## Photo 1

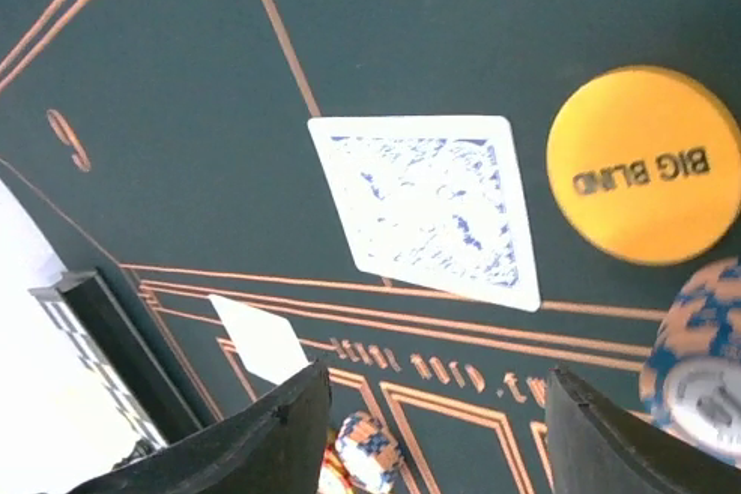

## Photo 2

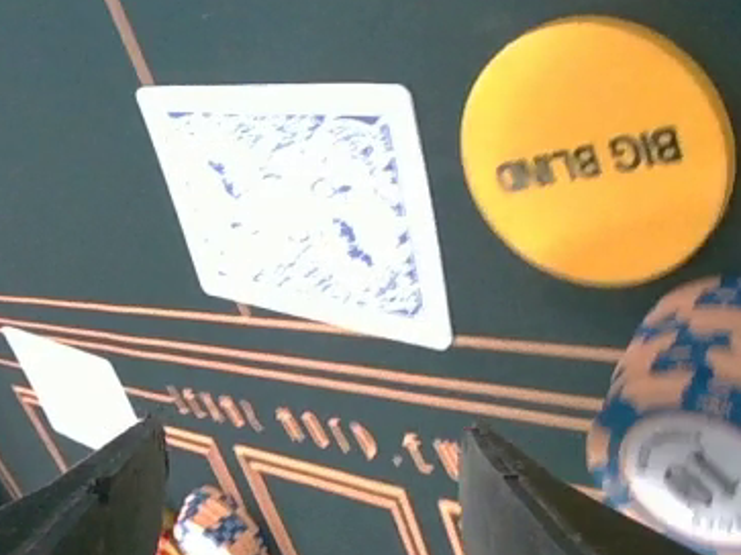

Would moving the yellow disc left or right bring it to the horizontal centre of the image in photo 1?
left
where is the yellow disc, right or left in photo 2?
right
